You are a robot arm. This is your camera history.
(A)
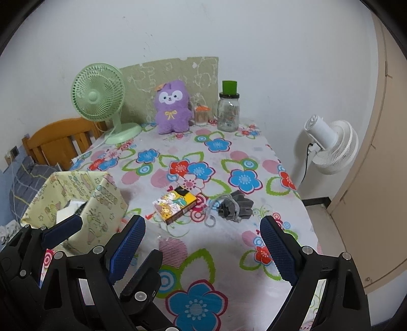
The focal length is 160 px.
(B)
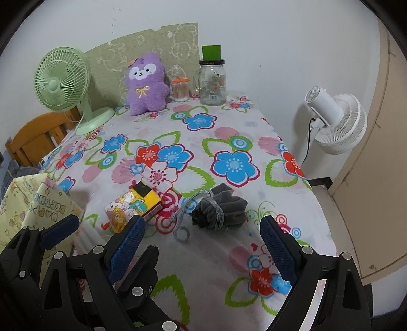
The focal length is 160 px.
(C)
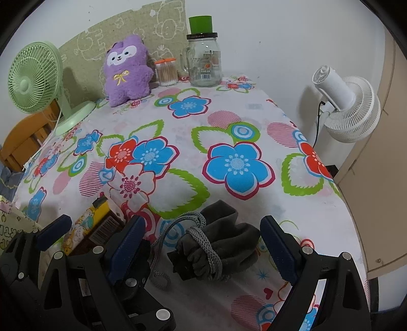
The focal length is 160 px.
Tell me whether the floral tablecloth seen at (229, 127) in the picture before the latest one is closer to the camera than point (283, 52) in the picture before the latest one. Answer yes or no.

yes

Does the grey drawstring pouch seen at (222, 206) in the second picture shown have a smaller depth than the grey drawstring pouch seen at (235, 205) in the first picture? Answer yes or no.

yes

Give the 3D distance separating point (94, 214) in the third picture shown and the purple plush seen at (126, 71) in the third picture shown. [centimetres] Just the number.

35.6

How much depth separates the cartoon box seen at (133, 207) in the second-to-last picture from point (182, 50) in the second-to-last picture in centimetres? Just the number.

23.0

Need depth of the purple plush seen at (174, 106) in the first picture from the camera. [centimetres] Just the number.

52.5

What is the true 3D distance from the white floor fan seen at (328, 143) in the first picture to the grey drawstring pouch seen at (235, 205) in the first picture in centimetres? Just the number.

59.5

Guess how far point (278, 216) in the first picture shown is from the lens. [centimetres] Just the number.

27.6

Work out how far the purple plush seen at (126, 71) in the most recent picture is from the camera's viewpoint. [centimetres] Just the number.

29.3

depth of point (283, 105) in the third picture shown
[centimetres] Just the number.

53.7

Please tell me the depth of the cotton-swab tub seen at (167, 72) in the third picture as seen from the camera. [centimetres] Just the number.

35.2

